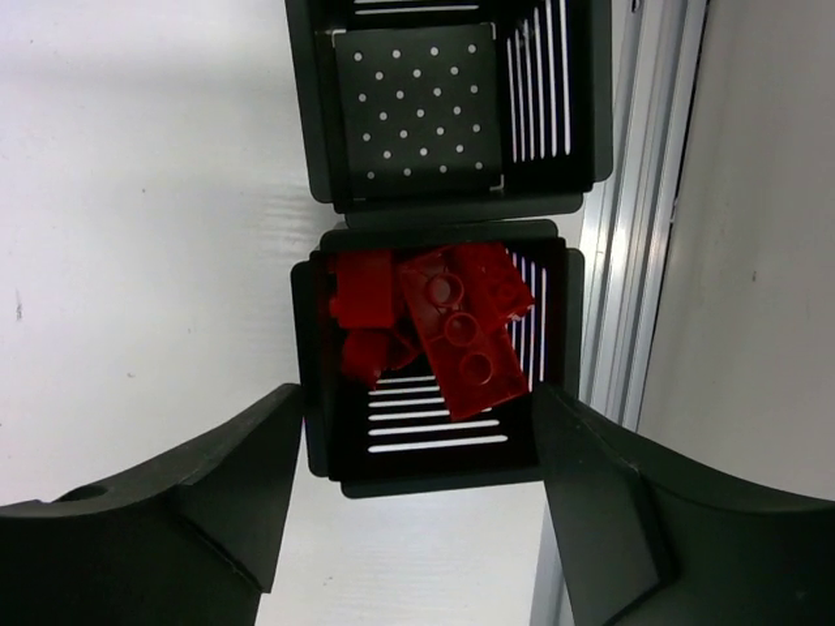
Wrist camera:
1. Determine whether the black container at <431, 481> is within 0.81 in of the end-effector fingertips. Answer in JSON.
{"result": false}
